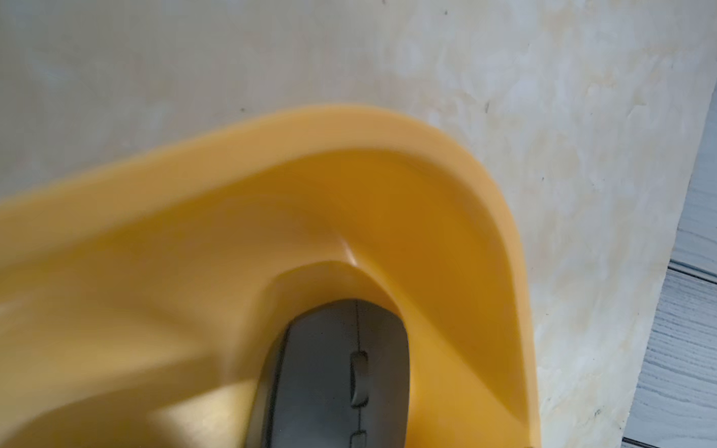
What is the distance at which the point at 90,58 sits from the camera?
81 mm

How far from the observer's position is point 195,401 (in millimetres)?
100

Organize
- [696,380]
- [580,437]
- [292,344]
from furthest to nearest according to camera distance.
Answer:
[696,380], [580,437], [292,344]

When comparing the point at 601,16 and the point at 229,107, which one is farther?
the point at 601,16

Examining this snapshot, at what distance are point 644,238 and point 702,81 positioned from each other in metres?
0.129

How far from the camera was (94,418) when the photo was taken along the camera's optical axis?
0.087 metres

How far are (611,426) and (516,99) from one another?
0.371 m

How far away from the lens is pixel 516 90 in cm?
15.9

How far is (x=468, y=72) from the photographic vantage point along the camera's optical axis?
14.2 cm

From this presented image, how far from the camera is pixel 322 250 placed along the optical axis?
11.6cm

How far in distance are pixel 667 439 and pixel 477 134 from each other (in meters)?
0.485

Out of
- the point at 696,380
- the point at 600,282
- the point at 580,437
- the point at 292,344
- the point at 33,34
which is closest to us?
the point at 33,34

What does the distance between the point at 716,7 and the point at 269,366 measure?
1.305ft

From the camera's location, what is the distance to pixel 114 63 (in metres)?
0.083

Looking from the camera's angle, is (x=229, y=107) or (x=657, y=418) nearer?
(x=229, y=107)

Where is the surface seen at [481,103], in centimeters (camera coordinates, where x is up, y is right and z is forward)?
(4.7, 5.3, 14.9)

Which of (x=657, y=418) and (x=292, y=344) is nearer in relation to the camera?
(x=292, y=344)

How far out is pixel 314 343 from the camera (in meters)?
0.103

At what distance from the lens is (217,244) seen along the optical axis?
9.8 cm

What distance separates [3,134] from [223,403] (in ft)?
0.261

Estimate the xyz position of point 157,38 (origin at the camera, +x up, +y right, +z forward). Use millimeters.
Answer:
(39, -45, 87)

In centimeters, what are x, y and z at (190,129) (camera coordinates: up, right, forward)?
(2.1, -4.1, 9.2)

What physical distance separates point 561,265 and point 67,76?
236 mm
